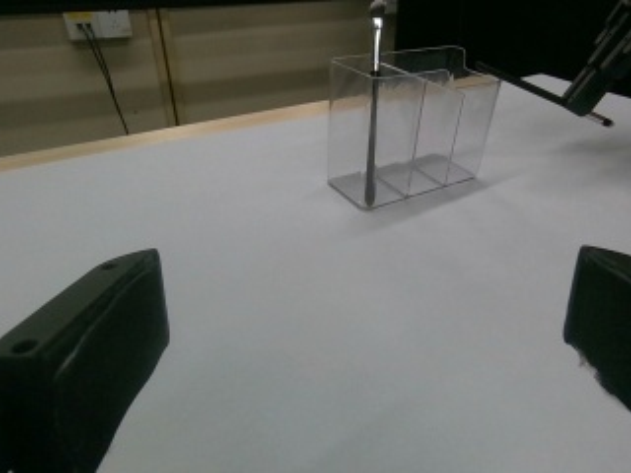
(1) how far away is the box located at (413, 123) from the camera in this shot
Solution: 305 mm
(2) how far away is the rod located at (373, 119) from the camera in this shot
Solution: 286 mm
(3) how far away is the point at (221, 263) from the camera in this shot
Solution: 276 mm
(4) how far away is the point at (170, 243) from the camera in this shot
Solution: 293 mm
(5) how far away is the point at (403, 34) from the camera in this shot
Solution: 1404 mm
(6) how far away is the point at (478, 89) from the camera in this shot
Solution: 320 mm
